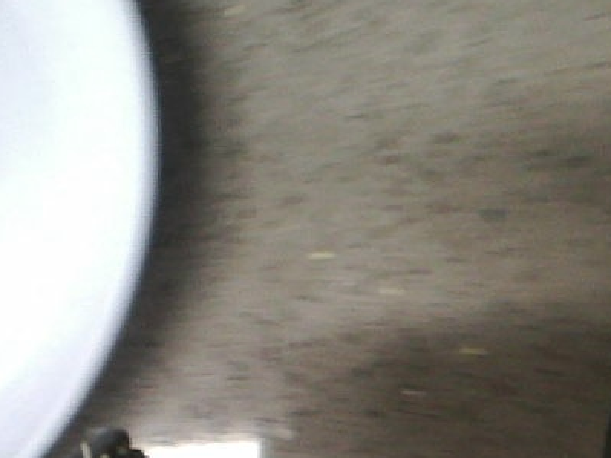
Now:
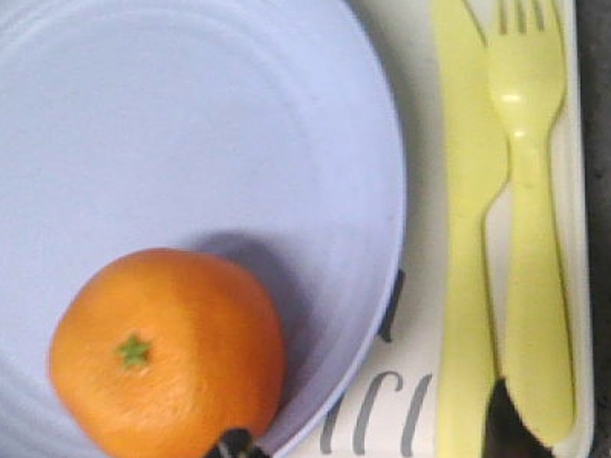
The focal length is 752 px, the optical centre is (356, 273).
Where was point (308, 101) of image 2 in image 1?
out of view
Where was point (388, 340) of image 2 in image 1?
out of view
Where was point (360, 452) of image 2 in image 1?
out of view
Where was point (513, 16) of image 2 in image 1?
out of view
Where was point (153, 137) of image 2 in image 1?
out of view
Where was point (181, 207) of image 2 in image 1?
out of view
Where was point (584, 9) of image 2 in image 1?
out of view
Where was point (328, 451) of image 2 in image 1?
out of view
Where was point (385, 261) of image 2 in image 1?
out of view
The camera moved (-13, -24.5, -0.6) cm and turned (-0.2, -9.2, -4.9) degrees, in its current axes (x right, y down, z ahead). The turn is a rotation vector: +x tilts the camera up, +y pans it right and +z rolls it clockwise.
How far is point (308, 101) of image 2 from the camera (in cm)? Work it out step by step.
Same point in image 1: out of view, so can't triangulate
Depth by eye ≈ 28.2 cm
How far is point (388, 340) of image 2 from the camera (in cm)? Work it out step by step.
Same point in image 1: out of view, so can't triangulate
Depth by eye ≈ 26.5 cm
